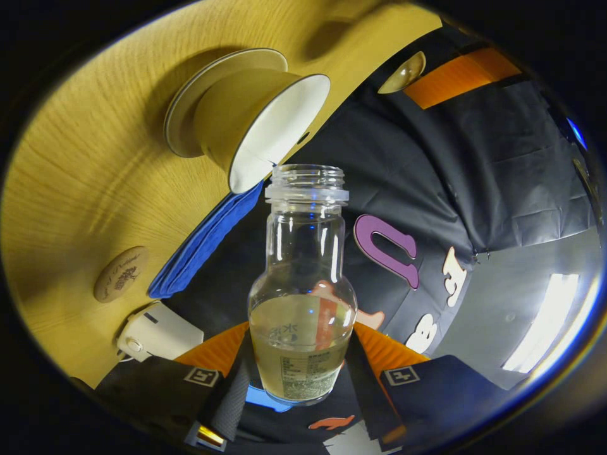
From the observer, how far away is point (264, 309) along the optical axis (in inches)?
3.63

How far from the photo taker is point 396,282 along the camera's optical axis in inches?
27.89

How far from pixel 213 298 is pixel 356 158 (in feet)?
2.626

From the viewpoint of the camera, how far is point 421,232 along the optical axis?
840 mm

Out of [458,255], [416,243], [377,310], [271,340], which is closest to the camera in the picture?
[271,340]

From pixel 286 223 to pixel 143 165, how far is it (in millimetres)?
115

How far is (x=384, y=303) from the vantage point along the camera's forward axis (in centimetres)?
66.0

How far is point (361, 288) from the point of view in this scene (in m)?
0.640

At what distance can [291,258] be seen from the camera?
0.308ft

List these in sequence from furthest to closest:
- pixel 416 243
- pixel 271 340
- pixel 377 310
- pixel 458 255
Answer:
pixel 458 255
pixel 416 243
pixel 377 310
pixel 271 340

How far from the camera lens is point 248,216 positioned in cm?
60.6

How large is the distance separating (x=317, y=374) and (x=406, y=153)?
1.121 metres

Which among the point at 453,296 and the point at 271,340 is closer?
the point at 271,340

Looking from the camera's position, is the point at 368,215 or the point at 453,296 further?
the point at 453,296

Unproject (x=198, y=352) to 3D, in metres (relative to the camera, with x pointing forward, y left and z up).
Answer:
(0.080, 0.058, -0.077)

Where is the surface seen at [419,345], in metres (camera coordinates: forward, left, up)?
(0.707, -0.570, -0.647)

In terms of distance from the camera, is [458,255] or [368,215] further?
[458,255]

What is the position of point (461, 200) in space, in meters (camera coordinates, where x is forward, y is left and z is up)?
(0.942, -0.959, 0.198)

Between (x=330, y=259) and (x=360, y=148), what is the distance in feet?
2.892

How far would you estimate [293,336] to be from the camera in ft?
0.277

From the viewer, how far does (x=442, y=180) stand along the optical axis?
3.076 feet

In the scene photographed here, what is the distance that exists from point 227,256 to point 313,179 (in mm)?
521

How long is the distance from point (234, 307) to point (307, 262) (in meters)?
0.516
